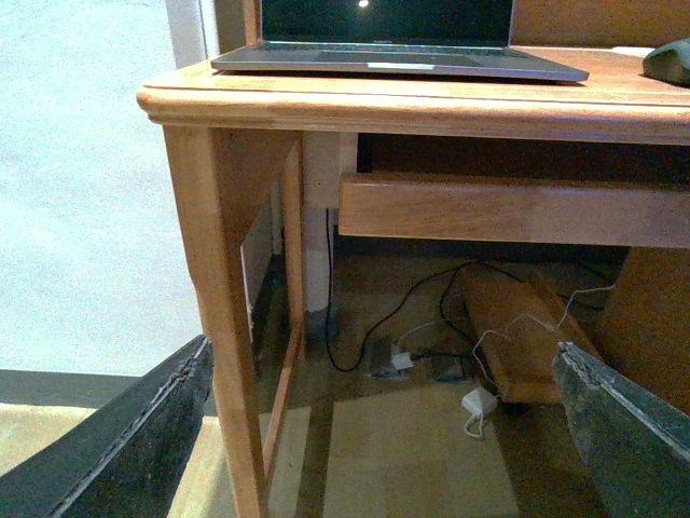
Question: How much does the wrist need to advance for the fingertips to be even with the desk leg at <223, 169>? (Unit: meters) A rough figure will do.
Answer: 0.27 meters

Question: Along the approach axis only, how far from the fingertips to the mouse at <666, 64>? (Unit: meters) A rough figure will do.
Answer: 0.34 meters

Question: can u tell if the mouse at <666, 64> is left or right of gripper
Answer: right

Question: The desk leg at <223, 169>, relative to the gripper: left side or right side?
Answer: left

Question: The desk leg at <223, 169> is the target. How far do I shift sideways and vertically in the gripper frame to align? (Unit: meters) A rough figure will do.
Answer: left 0.11 meters / down 0.04 meters

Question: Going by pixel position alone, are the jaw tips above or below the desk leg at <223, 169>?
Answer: below

